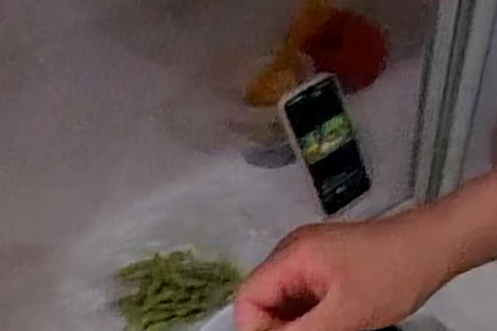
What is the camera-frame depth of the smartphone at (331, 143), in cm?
81.7
